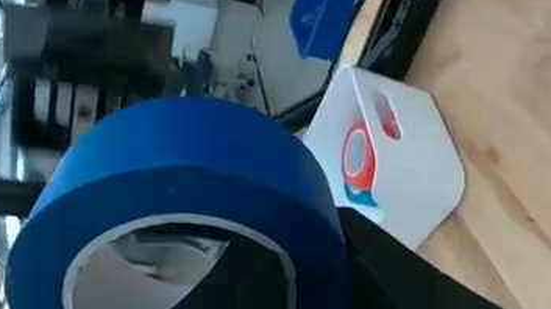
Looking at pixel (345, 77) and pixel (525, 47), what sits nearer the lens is pixel (525, 47).
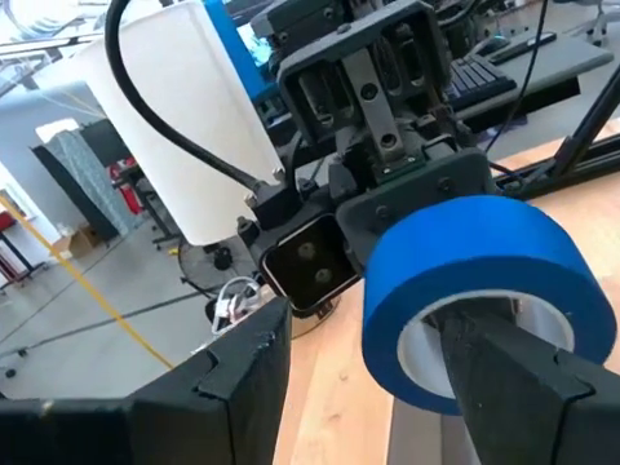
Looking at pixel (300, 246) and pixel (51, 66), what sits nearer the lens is pixel (300, 246).
